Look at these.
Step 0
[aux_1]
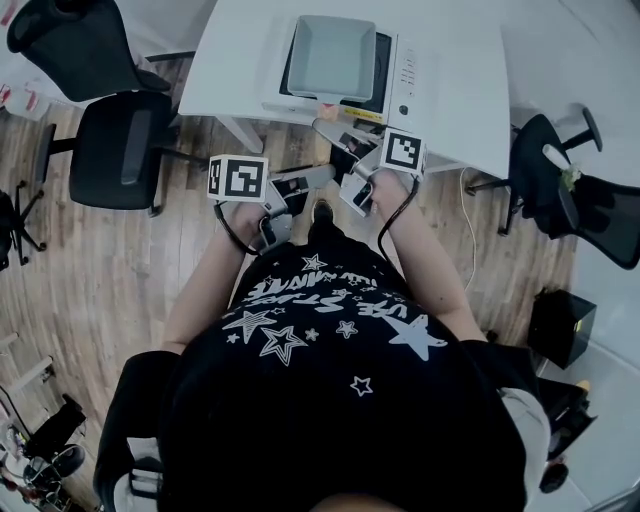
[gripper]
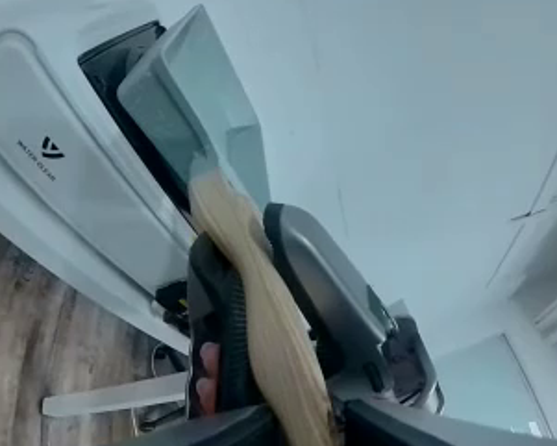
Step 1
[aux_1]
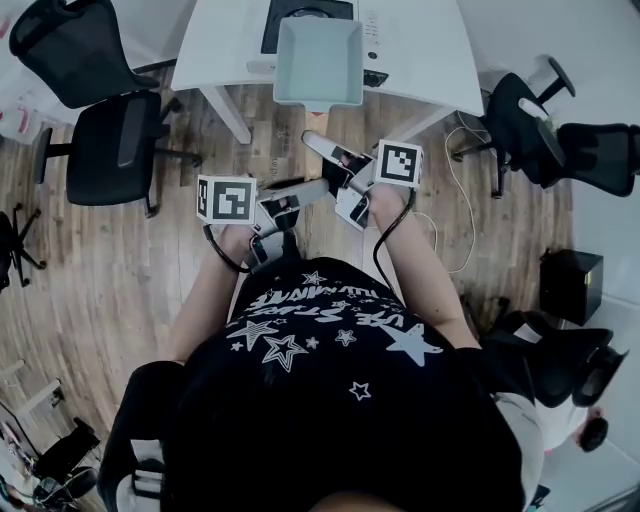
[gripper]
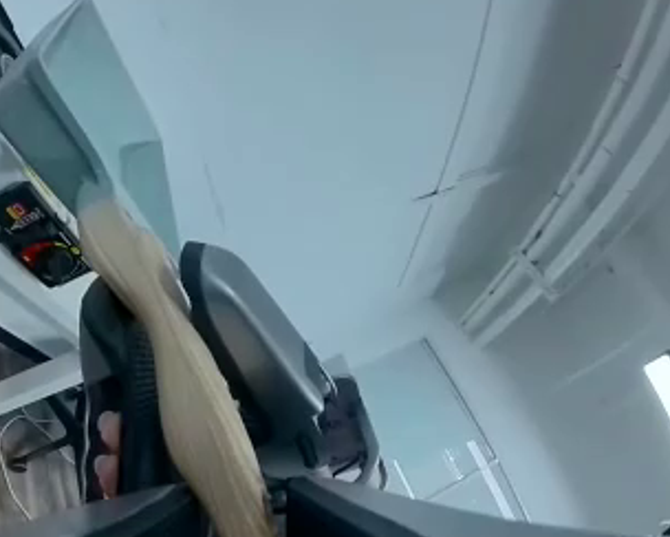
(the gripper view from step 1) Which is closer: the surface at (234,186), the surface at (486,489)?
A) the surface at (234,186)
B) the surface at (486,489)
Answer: A)
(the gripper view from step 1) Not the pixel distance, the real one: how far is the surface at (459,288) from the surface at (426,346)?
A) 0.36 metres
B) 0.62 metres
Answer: B)
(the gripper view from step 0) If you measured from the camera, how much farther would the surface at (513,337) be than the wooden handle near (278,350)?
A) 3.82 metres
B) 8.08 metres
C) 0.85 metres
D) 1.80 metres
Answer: D)
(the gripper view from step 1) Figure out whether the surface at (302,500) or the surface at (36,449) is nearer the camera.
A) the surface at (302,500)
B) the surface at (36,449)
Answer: A)
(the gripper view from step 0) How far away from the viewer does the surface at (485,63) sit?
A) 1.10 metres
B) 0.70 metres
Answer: B)
